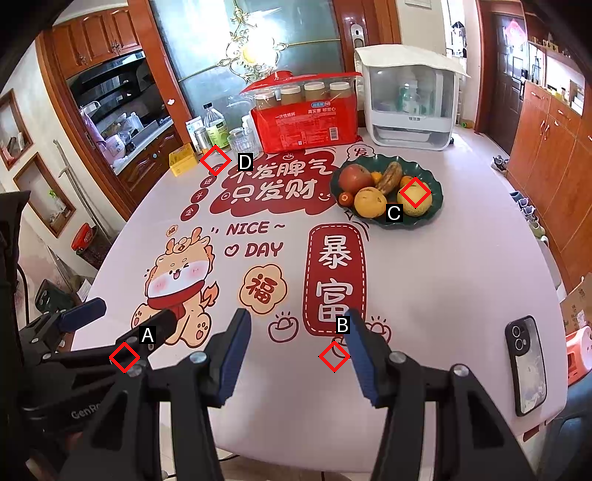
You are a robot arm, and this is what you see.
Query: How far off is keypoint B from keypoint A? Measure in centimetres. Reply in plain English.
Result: Between keypoint A and keypoint B, the distance is 25.2 cm.
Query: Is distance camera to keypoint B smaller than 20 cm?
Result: Nope
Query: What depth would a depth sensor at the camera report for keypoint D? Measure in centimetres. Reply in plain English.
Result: Seen from the camera, keypoint D lies at a depth of 70.5 cm.
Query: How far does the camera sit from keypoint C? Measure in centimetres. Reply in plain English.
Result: The picture puts keypoint C at a depth of 34.7 cm.
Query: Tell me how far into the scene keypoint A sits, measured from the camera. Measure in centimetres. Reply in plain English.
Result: The distance between the lens and keypoint A is 8.2 cm.
